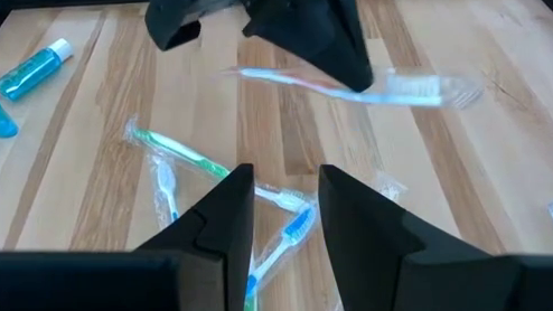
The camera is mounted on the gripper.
Q: How much does the wrist need to advance for the fingertips to be even with the blue toothbrush located at 298,228 (meters)? Just the number.
A: 0.141
Q: Determine whether the blue toothbrush located at 298,228 is positioned to the right of the gripper in the frame.
A: Yep
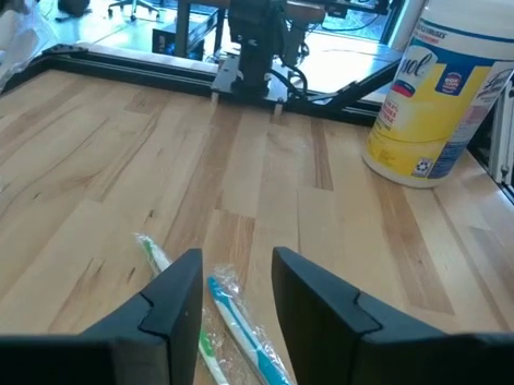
Q: How much does the wrist need to advance for the fingertips to be even with the toothbrush located at 273,376 (meters)? Just the number.
A: 0.081
Q: Determine whether the toothbrush located at 273,376 is positioned to the right of the gripper in the frame.
A: Yep
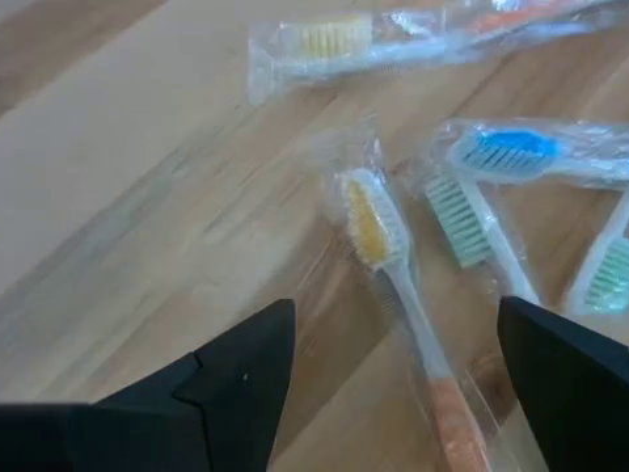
Q: How much does the wrist need to advance for the fingertips to be even with the toothbrush located at 379,235 (meters)? Just the number.
A: 0.023
Q: Determine whether the brush located at 469,223 is positioned to the right of the gripper in the frame.
A: Yep
